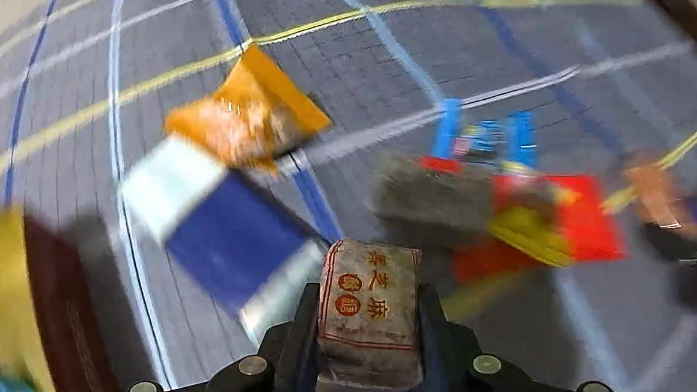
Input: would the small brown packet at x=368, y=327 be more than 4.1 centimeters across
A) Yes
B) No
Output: B) No
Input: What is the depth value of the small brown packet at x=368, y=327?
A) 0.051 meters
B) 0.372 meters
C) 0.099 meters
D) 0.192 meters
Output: C) 0.099 meters
